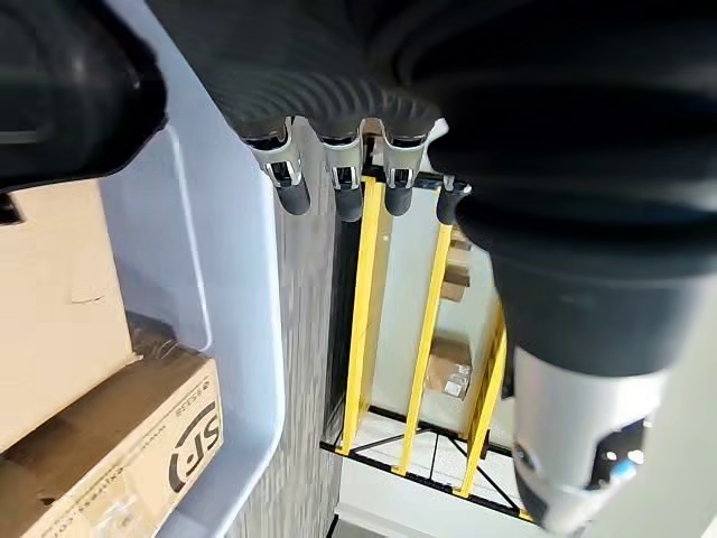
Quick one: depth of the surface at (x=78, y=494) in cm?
23.0 centimeters
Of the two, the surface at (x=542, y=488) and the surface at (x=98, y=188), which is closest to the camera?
the surface at (x=542, y=488)
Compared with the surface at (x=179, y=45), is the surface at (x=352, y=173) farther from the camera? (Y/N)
Y
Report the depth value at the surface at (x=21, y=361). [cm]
22.3 centimeters
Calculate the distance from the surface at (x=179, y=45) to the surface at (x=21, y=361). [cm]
25.2 centimeters
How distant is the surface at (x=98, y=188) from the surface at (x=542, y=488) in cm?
31.0 centimeters
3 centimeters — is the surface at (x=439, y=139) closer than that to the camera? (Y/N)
N
